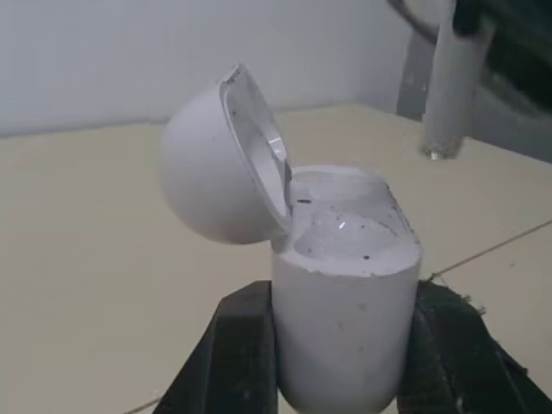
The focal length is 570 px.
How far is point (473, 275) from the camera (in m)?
0.387
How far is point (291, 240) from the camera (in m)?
0.075
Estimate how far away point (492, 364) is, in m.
0.067
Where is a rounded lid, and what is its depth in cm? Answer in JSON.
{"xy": [224, 171], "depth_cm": 6.6}
